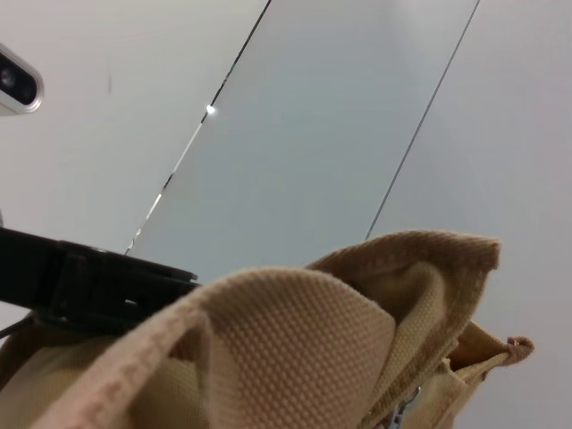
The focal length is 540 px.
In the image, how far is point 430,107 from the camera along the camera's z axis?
68.1 centimetres

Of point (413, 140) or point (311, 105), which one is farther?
point (311, 105)

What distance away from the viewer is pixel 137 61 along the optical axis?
832 millimetres

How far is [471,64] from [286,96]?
0.285 m

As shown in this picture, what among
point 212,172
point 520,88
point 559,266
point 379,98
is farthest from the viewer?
point 212,172

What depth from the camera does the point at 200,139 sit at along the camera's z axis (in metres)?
0.921

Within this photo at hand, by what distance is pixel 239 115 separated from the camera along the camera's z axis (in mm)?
889

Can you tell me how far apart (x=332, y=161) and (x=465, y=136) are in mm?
175

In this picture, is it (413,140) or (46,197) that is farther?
(46,197)

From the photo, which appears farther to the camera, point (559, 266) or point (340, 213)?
point (340, 213)

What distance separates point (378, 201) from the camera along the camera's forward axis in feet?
2.163

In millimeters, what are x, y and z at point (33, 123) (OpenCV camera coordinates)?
(-354, -126, 747)

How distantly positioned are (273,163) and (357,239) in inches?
8.06

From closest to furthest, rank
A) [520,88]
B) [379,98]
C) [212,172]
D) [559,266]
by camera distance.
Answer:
[559,266]
[520,88]
[379,98]
[212,172]

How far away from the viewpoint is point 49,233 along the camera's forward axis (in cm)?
80.7

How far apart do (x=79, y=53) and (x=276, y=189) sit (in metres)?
0.335

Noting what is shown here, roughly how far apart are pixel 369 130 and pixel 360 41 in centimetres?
16.9

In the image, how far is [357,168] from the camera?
699 millimetres

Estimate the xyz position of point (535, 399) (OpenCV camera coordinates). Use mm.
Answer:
(213, 161, 477)

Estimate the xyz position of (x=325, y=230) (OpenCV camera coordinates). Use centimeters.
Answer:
(4.3, 1.8, 68.3)

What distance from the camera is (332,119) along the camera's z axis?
2.506 feet

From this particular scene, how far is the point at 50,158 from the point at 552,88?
2.159ft

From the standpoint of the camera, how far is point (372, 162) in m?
0.692
